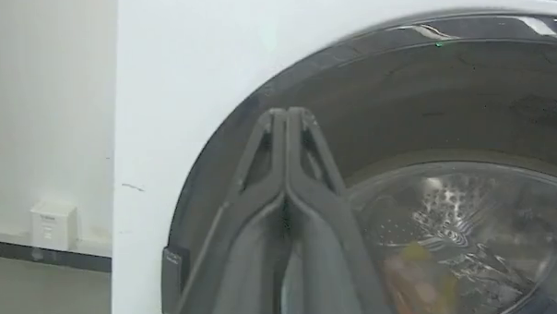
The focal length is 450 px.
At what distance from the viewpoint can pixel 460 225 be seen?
0.44 meters

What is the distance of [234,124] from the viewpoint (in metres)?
0.34

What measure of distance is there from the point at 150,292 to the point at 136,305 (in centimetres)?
2.2

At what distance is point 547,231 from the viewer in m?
0.43

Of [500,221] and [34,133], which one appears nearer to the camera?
[500,221]

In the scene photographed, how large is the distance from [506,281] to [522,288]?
1.8 cm

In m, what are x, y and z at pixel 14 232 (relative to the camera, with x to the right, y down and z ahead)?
(-0.637, 0.180, 1.127)

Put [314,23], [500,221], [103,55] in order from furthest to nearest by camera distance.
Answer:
[103,55]
[500,221]
[314,23]

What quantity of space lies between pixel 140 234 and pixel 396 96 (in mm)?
259

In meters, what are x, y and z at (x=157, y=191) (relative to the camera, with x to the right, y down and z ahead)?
(-0.104, 0.029, 0.395)

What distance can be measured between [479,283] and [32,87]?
933mm

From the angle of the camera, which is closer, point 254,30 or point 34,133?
point 254,30

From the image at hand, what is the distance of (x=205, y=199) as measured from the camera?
0.36 m

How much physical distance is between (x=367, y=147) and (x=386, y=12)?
113 mm

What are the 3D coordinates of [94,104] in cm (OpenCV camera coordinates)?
(-39.9, -11.2, 97.9)

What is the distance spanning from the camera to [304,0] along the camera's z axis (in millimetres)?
331

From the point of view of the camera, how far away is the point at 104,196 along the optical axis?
106.7 cm

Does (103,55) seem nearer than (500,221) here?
No

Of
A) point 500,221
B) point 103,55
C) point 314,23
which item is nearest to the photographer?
point 314,23

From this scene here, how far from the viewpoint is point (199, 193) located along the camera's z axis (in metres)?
0.36

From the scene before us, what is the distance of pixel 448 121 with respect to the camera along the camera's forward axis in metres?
0.27

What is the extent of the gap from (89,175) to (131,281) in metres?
0.69

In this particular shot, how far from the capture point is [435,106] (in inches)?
10.69
